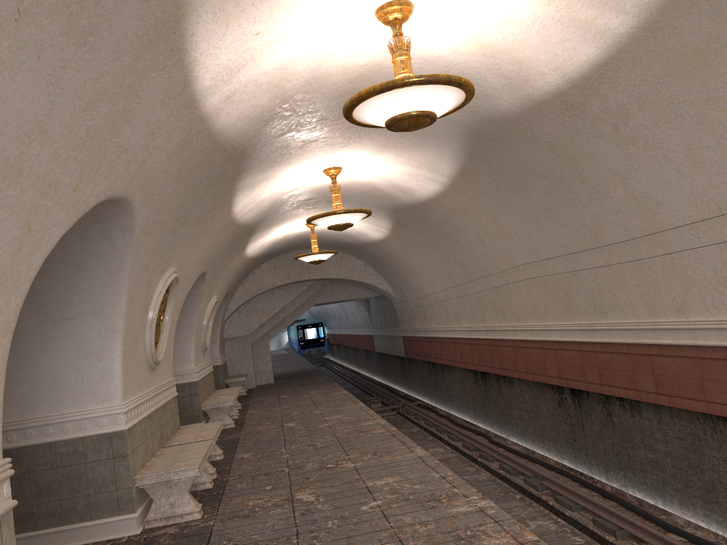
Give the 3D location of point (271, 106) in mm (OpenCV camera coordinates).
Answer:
(-874, -1577, 5988)

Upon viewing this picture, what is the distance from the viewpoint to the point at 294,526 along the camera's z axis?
17.9ft

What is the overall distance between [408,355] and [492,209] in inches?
427

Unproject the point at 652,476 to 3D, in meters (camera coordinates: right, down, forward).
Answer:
(3.43, 2.42, 7.46)

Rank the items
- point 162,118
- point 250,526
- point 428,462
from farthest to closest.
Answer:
point 428,462 → point 250,526 → point 162,118

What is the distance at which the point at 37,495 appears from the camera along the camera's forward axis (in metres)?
5.82

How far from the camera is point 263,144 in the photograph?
7.02 metres

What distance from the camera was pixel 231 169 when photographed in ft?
23.2

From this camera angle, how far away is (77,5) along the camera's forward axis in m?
2.71

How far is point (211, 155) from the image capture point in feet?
19.9

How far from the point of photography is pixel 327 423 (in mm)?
10848

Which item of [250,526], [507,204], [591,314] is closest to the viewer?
[250,526]

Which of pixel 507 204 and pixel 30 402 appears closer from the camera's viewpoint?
pixel 30 402

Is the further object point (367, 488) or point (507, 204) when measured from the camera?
point (507, 204)

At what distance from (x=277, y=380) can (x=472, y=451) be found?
36.4 feet

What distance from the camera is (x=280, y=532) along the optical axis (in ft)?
17.6

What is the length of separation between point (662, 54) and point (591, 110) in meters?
1.14

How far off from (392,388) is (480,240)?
13.6 meters

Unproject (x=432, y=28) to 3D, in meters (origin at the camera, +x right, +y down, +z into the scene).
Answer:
(0.57, -2.03, 5.21)

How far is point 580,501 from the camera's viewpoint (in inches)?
307

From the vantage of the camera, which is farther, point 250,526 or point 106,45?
point 250,526

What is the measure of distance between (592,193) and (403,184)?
12.7 ft

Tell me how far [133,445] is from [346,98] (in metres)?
4.11
